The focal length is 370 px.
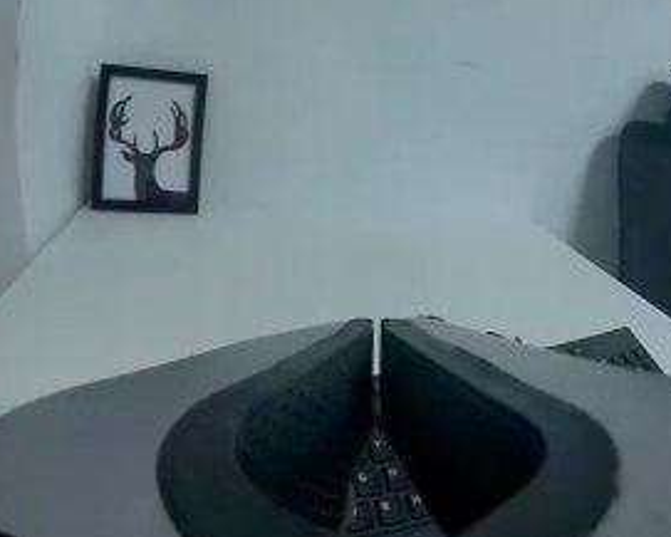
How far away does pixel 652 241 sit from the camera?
0.676m

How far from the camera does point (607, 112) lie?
24.61 inches

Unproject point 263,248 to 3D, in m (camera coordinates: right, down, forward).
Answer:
(-0.092, -0.023, 0.488)

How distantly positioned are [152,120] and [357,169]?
1.046 ft

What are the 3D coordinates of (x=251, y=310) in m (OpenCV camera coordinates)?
(-0.083, 0.043, 0.387)

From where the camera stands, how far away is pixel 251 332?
0.359 metres

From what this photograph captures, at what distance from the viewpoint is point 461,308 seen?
0.439 metres

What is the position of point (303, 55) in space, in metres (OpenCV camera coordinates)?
(-0.053, -0.300, 0.476)

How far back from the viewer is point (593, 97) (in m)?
0.599

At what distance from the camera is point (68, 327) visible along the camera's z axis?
31.4 cm

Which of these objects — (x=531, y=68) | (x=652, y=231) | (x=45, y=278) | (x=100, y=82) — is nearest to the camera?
(x=45, y=278)

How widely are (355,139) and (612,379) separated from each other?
539 mm

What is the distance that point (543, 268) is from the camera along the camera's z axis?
21.35 inches

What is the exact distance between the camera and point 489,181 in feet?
2.129

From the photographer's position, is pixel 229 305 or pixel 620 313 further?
pixel 620 313

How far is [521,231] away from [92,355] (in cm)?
65.8

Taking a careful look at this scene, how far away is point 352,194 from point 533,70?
403mm

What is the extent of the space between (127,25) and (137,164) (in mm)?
196

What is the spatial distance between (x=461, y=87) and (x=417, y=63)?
94mm

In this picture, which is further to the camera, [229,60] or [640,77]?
[640,77]

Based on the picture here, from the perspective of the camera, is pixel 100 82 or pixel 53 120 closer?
pixel 53 120

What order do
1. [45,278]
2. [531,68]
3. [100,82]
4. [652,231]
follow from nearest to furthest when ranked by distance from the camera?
[45,278], [100,82], [531,68], [652,231]

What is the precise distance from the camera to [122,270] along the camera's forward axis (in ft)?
1.295
